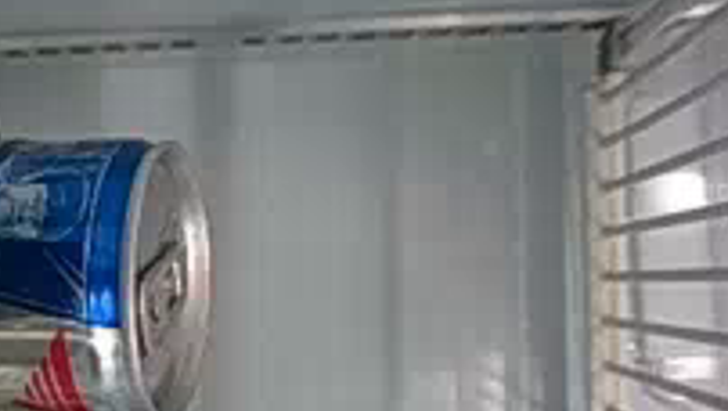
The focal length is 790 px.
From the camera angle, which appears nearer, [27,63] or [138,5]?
[138,5]

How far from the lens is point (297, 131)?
338mm

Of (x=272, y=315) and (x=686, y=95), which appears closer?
(x=686, y=95)

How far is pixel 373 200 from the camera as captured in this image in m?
0.338

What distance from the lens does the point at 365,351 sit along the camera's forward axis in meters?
0.335

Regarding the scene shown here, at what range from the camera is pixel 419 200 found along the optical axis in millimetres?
339

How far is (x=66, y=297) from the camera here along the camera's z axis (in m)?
0.119

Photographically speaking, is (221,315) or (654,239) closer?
(654,239)

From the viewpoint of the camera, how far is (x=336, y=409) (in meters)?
0.332

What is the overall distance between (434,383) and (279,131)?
4.95 inches

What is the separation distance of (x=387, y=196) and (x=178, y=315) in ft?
0.683

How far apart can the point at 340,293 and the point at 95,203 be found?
0.219 meters

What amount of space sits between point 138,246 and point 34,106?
24.0 centimetres

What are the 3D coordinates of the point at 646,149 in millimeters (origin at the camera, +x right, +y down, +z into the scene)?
(93, -18, 282)

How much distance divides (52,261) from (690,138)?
0.198m

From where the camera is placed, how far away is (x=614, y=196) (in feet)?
1.013

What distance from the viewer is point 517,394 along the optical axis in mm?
334

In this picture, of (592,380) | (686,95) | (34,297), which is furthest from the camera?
(592,380)

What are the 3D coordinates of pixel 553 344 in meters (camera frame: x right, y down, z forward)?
(0.077, 0.058, 0.335)

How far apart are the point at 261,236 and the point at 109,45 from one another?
0.102 meters

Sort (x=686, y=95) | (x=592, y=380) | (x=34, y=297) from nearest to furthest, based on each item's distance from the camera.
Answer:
1. (x=34, y=297)
2. (x=686, y=95)
3. (x=592, y=380)

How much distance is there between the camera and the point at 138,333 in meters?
0.121

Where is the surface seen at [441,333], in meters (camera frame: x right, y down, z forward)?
(0.031, 0.054, 0.336)
